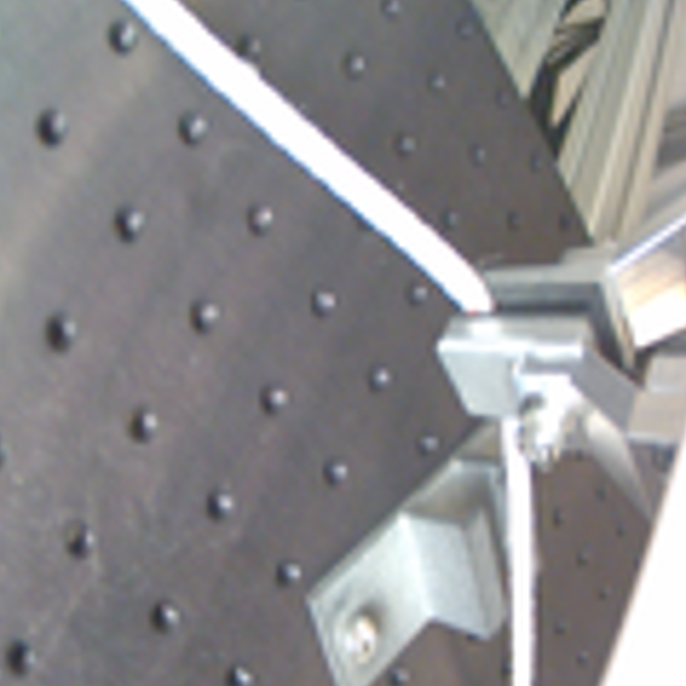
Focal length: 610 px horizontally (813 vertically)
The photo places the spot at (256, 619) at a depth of 5.9 in.
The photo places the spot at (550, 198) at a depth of 9.2 in.
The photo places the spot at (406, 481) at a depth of 7.1 in.
